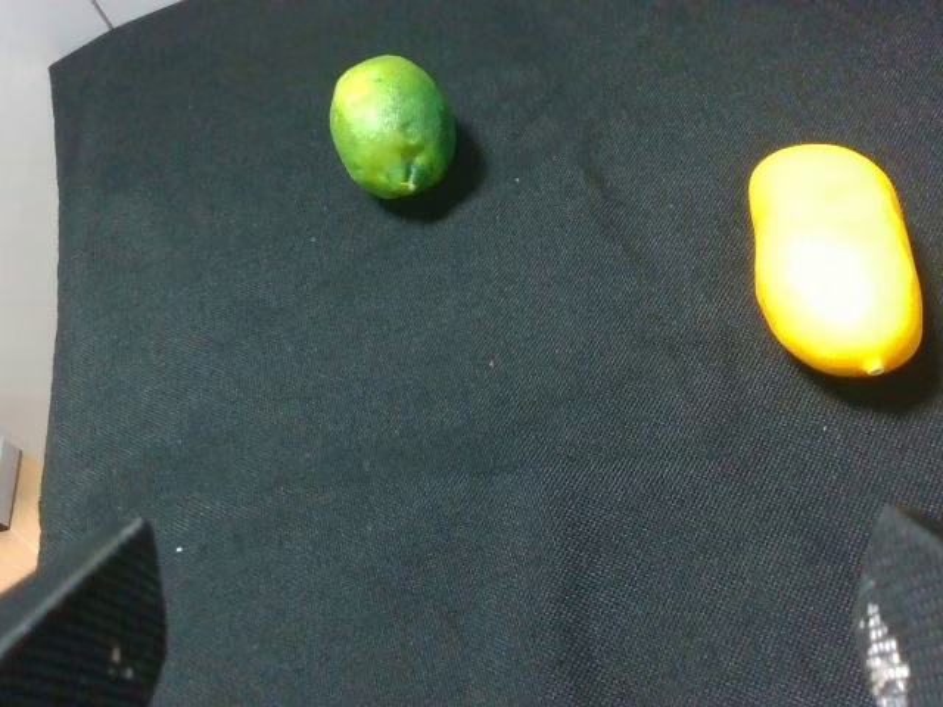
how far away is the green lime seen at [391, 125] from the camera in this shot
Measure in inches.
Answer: Roughly 13.7 in
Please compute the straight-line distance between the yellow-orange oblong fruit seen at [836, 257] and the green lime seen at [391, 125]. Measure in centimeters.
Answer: Roughly 17.0 cm
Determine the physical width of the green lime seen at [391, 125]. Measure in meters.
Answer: Roughly 0.049 m
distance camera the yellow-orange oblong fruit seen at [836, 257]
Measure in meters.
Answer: Roughly 0.280 m
